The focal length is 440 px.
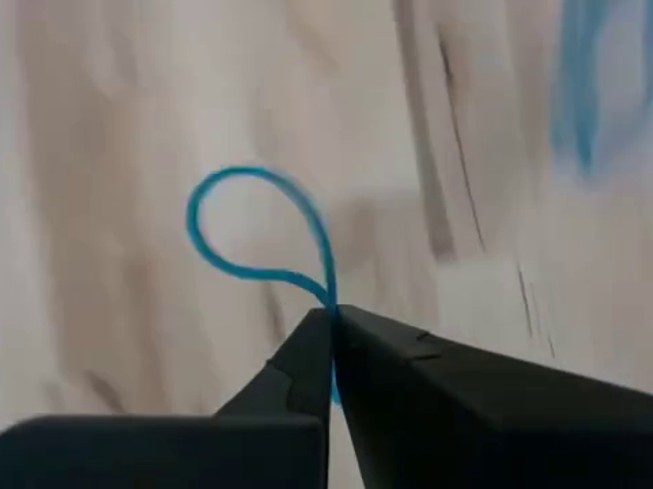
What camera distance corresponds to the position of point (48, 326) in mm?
188

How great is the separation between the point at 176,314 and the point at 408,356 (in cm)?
14.3

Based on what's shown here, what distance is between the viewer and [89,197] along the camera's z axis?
0.617ft

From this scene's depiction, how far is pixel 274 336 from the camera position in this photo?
0.187 metres

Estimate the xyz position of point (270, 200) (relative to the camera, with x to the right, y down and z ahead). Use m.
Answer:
(-0.024, -0.019, 0.188)

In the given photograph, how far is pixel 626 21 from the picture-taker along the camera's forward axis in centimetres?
18.7

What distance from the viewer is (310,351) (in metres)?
0.079

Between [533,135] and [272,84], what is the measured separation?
0.110 metres

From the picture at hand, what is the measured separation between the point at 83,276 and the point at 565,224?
0.206 metres

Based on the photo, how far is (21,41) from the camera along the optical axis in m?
0.188

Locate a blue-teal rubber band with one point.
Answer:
[252, 223]

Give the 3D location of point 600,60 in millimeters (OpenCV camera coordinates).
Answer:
(110, -74, 187)

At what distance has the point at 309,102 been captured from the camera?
0.187 metres

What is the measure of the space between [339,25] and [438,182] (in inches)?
3.10

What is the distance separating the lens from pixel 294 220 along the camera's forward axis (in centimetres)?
18.7
